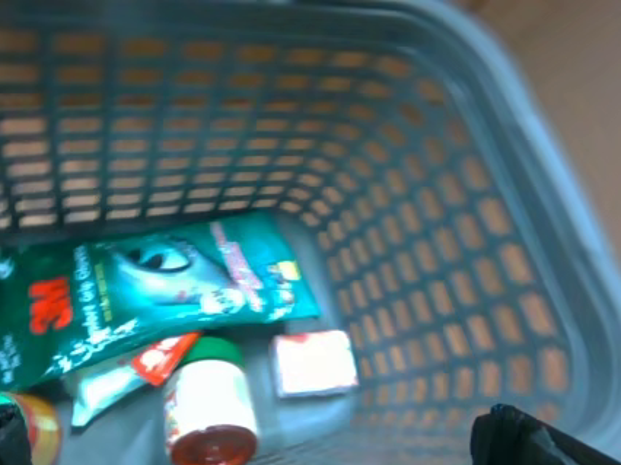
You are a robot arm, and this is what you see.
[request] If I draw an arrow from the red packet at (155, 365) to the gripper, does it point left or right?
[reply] right
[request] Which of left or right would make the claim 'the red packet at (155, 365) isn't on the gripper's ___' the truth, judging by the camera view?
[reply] right
